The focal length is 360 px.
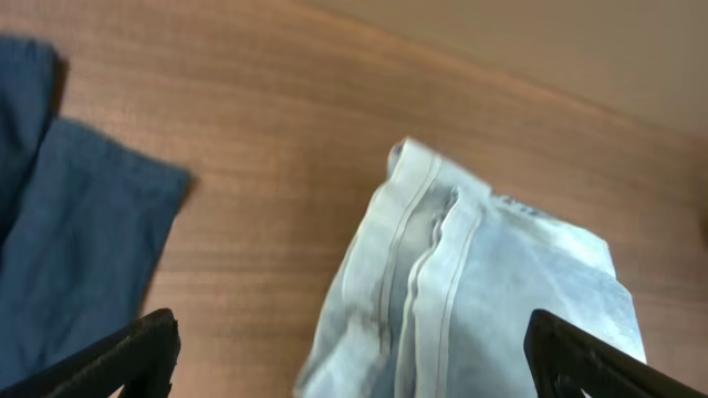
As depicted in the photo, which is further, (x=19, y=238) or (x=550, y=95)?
(x=550, y=95)

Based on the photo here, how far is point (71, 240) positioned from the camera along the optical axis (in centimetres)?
20.2

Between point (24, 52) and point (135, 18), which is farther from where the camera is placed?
point (135, 18)

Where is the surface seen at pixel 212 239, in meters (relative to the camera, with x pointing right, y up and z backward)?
(-0.095, -0.026, -0.238)

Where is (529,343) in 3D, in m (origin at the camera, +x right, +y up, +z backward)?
(0.046, -0.038, -0.094)

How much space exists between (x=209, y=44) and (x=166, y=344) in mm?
250

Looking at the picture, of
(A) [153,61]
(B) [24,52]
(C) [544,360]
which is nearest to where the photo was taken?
(C) [544,360]

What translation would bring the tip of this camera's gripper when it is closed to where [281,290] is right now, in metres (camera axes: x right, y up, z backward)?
(-0.050, -0.028, -0.150)

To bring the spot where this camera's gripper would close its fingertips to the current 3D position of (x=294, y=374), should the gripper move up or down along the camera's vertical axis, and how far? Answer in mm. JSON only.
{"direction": "down", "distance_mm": 80}

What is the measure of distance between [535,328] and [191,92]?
0.854 ft

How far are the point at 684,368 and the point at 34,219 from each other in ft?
1.925

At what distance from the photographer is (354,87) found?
316mm

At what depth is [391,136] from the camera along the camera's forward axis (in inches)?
12.45

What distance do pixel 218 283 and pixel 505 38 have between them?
34.4cm

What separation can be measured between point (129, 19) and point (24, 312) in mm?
202

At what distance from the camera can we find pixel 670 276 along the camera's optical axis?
1.369ft

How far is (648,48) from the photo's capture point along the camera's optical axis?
362mm

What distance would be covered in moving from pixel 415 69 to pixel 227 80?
6.99 inches

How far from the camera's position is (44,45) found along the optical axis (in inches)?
8.79

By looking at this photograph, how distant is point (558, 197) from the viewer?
0.379m

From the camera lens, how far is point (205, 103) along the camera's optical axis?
0.261 meters

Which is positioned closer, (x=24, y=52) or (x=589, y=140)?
(x=24, y=52)

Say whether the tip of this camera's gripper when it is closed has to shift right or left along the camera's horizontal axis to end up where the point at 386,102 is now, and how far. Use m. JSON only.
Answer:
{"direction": "right", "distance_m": 0.029}

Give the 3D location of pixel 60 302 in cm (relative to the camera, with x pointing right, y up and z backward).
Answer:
(-15.9, -5.5, -19.2)

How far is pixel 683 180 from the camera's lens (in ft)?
1.590

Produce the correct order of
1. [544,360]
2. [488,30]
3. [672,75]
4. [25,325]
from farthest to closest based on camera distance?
[672,75] → [488,30] → [25,325] → [544,360]

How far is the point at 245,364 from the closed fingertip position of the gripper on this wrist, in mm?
162
